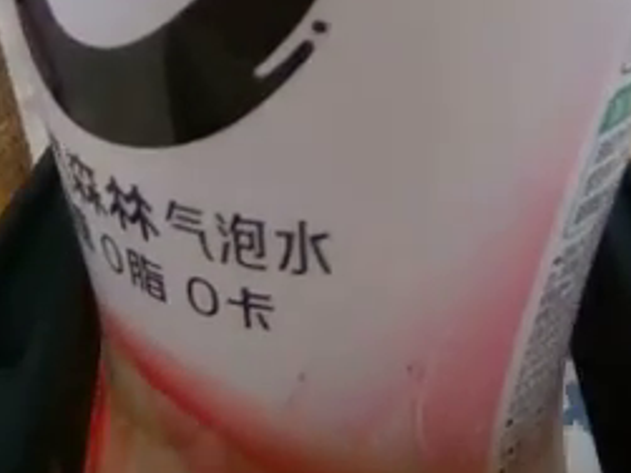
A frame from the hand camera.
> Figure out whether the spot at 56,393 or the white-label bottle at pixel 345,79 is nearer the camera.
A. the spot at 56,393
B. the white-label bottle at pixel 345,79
B.
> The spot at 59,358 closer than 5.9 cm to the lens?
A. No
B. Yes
A.
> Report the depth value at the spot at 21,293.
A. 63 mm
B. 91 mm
B.
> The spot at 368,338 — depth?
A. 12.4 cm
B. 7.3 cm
B.
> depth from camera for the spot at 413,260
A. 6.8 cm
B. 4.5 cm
A.
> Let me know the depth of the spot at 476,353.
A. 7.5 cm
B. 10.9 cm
A.
